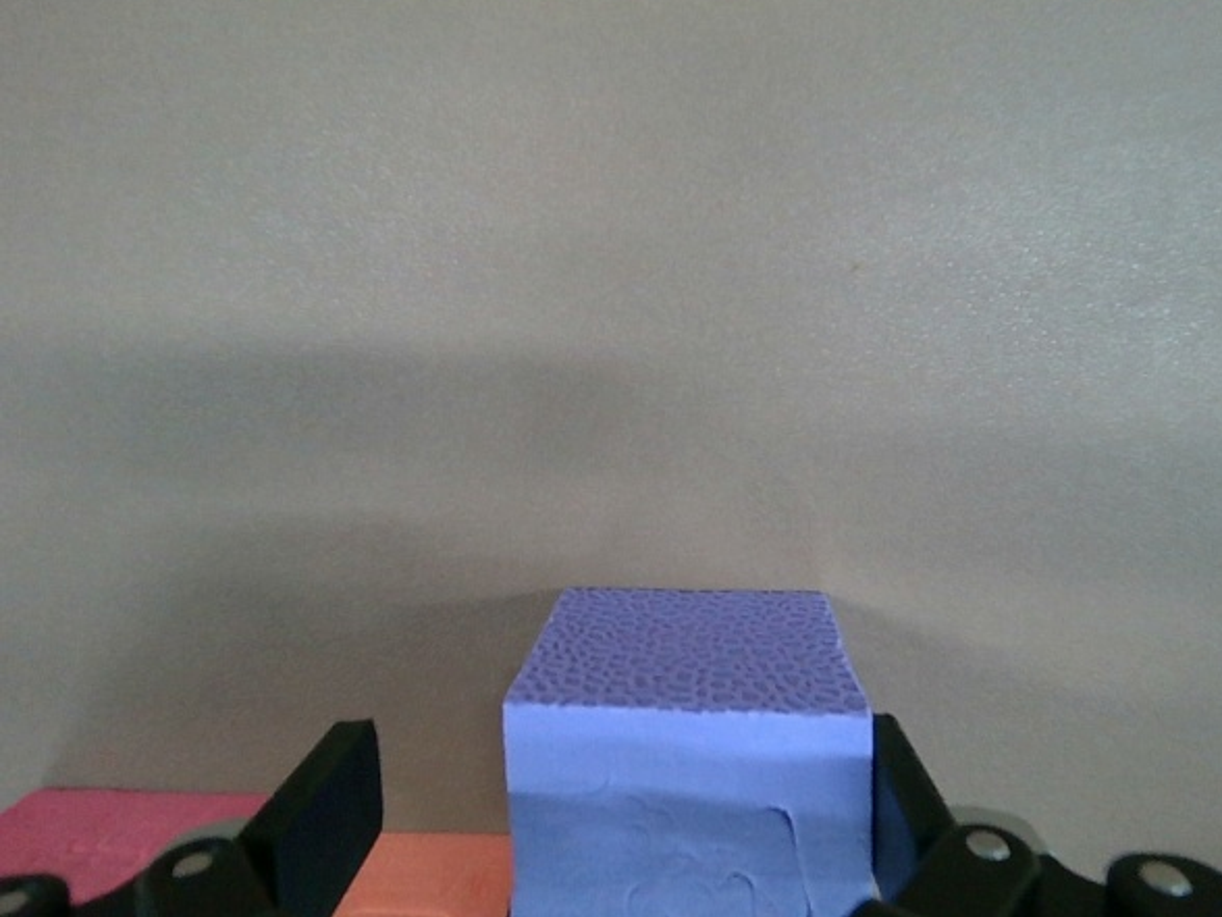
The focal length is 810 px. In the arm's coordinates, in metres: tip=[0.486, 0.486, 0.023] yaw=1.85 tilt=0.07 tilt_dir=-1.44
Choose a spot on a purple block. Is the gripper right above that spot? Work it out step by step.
Purple block: pixel (688, 770)
Spot straight below the gripper: (616, 730)
Error right in the picture ≈ 0.017 m
Error up in the picture ≈ 0.011 m, ignoring height (the point only appears below the landing spot because of the viewpoint)
Picture right, in the arm's axes = (cos(yaw), sin(yaw)) = (cos(1.85), sin(1.85)) = (-0.276, 0.961)
Picture up, in the arm's axes = (-sin(yaw), cos(yaw)) = (-0.961, -0.276)
Move = error right × picture right + error up × picture up = 0.017 × (-0.276, 0.961) + 0.011 × (-0.961, -0.276) = (-0.015, 0.013) m
Goal = tip + move = (0.486, 0.486) + (-0.015, 0.013) = (0.471, 0.499) m
Distance to move = √((-0.015)² + 0.013²) = 0.01985 m
Lined up (within 0.02 m)? 0.01985 < 0.02, so yes
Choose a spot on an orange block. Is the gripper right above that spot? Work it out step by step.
Orange block: pixel (429, 884)
Spot straight below the gripper: (616, 730)
Error right in the picture ≈ -0.046 m
Error up in the picture ≈ -0.045 m
Picture right, in the arm's axes = (cos(yaw), sin(yaw)) = (cos(1.85), sin(1.85)) = (-0.276, 0.961)
Picture up, in the arm's axes = (-sin(yaw), cos(yaw)) = (-0.961, -0.276)
Move = error right × picture right + error up × picture up = -0.046 × (-0.276, 0.961) + (-0.045) × (-0.961, -0.276) = (0.056, -0.032) m
Goal = tip + move = (0.486, 0.486) + (0.056, -0.032) = (0.542, 0.454) m
Distance to move = √(0.056² + (-0.032)²) = 0.064 m
Lined up (within 0.02 m)? 0.064 ≥ 0.02, so no
